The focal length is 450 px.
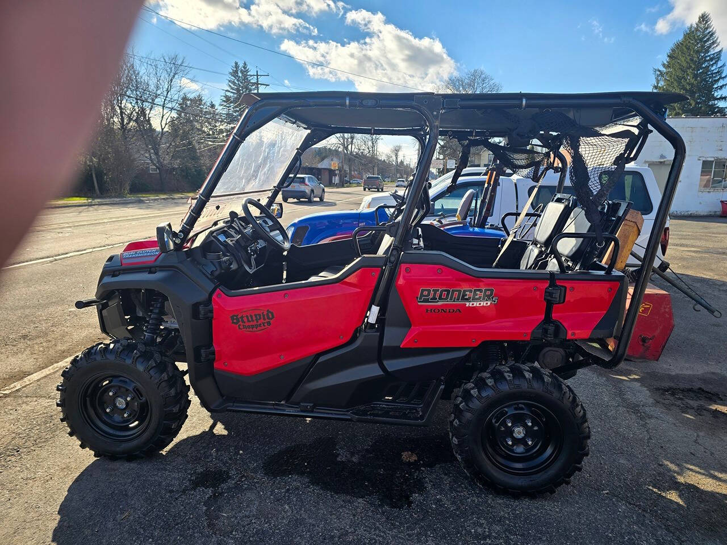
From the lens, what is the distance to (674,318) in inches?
244

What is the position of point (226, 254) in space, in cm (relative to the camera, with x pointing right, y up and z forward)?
(-94, 12, 306)

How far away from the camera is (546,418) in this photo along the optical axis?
2699 mm

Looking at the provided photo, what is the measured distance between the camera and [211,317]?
2766mm

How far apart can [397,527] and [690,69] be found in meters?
55.9

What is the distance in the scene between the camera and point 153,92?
3553cm

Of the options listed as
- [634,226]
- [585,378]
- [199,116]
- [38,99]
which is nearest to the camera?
[634,226]

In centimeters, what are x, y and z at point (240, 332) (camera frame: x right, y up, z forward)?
(-77, -38, 278)

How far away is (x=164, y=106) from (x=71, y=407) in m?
39.5

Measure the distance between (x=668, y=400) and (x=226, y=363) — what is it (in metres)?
3.74

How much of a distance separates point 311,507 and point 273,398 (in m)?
0.70

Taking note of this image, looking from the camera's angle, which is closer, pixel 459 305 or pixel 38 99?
pixel 459 305

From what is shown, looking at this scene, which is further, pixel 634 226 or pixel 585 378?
pixel 585 378

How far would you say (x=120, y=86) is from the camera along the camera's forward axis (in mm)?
31484

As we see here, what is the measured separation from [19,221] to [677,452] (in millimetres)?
17519

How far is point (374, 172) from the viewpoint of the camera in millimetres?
77062

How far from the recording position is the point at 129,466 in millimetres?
2834

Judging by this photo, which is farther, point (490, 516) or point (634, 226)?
point (634, 226)

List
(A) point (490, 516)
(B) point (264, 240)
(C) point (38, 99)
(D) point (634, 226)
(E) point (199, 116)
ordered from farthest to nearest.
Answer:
(E) point (199, 116)
(C) point (38, 99)
(B) point (264, 240)
(D) point (634, 226)
(A) point (490, 516)

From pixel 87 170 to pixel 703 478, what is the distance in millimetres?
33253

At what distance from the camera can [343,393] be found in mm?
2811

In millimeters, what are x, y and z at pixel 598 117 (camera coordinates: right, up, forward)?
(1411, 930, 2674)

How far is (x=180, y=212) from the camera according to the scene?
18844 millimetres
